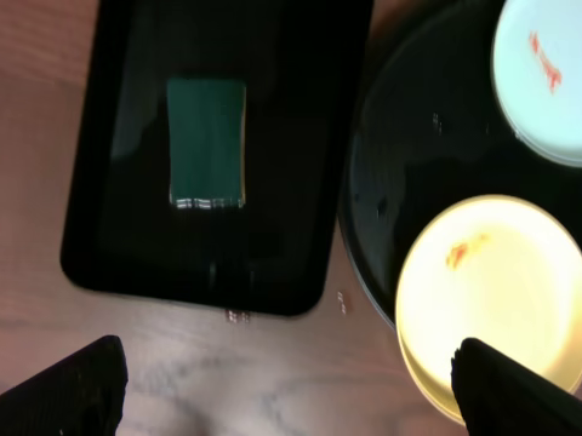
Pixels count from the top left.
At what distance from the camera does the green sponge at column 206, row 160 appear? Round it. 0.29 m.
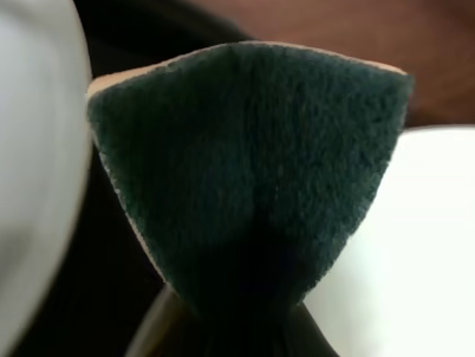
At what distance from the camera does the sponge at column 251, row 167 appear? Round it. 0.07 m.
